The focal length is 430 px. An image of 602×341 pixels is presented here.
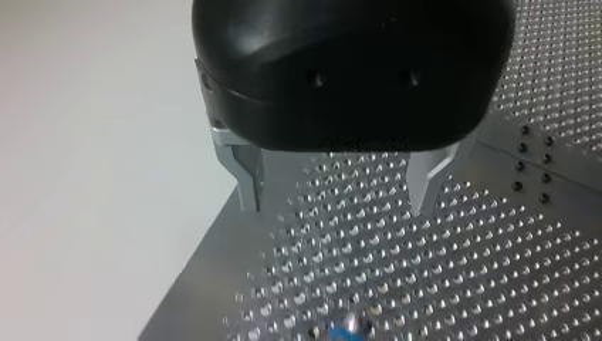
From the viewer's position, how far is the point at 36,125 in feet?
1.25

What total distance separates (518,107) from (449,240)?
234mm

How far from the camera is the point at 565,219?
44.6 centimetres

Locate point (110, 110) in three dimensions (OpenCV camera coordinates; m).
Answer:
(-0.183, -0.069, 0.405)

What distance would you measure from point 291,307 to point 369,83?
11.08 inches

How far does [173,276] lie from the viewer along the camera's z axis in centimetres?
33.2

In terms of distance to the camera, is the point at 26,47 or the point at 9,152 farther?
the point at 26,47

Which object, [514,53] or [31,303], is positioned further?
[514,53]

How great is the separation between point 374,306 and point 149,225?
0.637 ft

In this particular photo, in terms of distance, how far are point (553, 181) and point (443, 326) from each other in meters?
0.23

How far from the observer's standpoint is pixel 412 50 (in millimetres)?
76

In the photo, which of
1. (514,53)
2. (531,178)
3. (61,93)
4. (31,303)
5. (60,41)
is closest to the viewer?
(31,303)

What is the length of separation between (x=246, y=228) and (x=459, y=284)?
0.630 ft

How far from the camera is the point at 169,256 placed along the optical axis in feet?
1.11

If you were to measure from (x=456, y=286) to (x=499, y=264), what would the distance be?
0.05 m

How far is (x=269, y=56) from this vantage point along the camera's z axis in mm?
76

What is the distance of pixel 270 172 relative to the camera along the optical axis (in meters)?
0.40

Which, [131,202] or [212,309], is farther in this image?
[131,202]

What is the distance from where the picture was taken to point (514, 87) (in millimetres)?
552

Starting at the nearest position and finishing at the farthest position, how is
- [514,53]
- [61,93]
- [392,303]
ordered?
1. [392,303]
2. [61,93]
3. [514,53]

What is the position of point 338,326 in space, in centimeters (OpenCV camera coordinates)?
(2.5, 11.1, 33.6)

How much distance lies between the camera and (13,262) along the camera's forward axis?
1.028ft

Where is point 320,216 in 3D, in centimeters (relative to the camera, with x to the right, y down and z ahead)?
(1.3, 2.9, 38.7)
